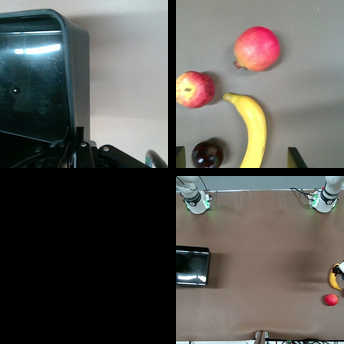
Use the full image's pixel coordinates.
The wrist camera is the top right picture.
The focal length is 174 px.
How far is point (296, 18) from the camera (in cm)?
32.7
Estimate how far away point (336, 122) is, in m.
0.324
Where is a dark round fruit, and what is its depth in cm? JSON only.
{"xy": [207, 156], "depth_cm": 31.9}
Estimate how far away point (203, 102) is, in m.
0.310
